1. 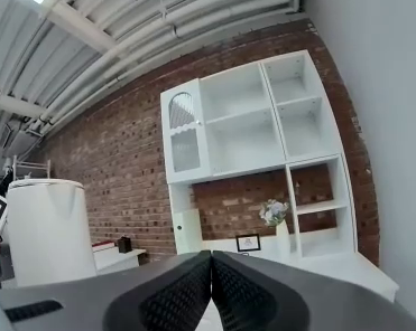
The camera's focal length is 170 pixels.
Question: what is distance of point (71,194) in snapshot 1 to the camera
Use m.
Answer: Maybe 0.2 m.

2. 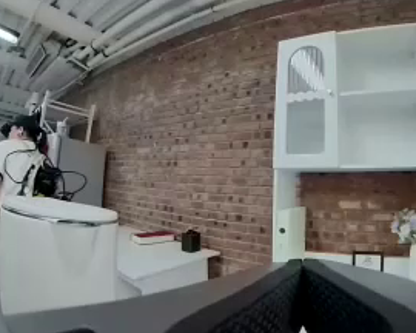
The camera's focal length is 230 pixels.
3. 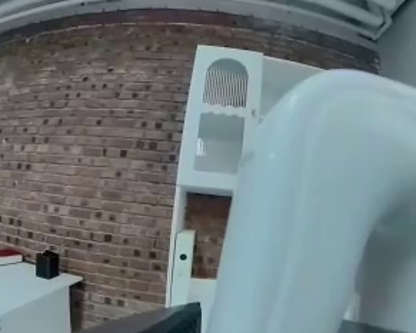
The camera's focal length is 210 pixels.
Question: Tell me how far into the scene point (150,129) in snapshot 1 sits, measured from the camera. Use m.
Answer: It's roughly 1.6 m from the lens.

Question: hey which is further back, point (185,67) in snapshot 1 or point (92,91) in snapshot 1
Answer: That's point (92,91) in snapshot 1.

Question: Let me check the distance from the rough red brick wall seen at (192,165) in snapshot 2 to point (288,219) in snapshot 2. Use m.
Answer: Straight line: 1.1 m.

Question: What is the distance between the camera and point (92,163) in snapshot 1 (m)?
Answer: Its depth is about 2.0 m.

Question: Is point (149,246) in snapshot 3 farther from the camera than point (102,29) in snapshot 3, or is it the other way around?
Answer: Point (102,29) in snapshot 3, by depth.

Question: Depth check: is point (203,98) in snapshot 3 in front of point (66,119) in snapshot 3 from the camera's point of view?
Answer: yes

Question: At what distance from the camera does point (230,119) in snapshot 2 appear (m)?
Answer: Somewhere near 1.7 m.

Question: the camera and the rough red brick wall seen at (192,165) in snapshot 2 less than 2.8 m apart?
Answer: yes

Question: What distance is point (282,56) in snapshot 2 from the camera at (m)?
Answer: Around 1.1 m.

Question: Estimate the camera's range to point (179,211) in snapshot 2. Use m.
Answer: 2.0 m, roughly.

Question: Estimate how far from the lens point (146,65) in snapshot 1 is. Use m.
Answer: It's roughly 1.6 m from the lens.

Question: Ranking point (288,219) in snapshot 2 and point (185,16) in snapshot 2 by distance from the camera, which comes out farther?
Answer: Point (185,16) in snapshot 2 sits farther back.

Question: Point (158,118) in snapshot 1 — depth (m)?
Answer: I'd estimate 1.6 m.

